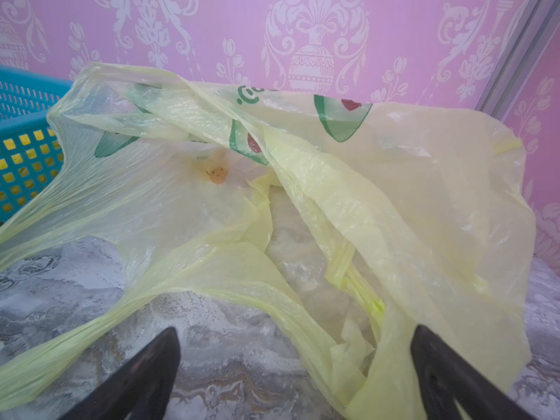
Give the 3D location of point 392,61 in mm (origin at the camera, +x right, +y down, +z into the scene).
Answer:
(194, -239, 388)

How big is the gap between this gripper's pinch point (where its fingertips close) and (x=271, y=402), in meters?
0.09

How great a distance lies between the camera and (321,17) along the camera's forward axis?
1.199 ft

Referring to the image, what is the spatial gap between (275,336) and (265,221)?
125 mm

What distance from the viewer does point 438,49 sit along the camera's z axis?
37.1 centimetres

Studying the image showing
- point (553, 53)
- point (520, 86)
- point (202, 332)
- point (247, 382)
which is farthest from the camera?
point (520, 86)

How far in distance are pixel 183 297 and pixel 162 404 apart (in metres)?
0.13

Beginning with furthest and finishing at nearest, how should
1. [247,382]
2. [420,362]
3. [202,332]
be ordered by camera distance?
[202,332], [247,382], [420,362]

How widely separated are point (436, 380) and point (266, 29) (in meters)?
0.46

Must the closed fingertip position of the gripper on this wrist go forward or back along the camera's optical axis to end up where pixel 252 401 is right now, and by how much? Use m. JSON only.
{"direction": "forward", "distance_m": 0.060}

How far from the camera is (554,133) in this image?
0.31m

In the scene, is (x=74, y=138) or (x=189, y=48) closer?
(x=74, y=138)

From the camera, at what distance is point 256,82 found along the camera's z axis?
431mm

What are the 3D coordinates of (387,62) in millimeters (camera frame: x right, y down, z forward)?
(186, -237, 389)

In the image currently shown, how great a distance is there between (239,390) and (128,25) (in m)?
0.52

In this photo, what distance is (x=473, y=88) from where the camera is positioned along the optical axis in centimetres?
39.7

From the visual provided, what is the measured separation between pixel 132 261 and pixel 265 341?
146 mm

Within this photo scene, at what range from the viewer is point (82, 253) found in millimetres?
239

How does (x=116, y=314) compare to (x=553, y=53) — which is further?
(x=553, y=53)

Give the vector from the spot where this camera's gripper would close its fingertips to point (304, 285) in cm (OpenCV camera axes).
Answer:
(1.9, 1.7, 12.5)

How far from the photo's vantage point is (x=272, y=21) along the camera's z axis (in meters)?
0.38

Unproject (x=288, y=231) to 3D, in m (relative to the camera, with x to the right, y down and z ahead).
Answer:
(0.011, 0.023, 0.273)

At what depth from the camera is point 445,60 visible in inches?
14.87

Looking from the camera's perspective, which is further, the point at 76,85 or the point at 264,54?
the point at 264,54

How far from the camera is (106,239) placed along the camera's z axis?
0.827ft

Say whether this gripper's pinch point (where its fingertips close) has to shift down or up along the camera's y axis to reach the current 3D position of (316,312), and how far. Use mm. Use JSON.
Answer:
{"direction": "down", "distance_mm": 33}

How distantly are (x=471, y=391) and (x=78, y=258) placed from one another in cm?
29.6
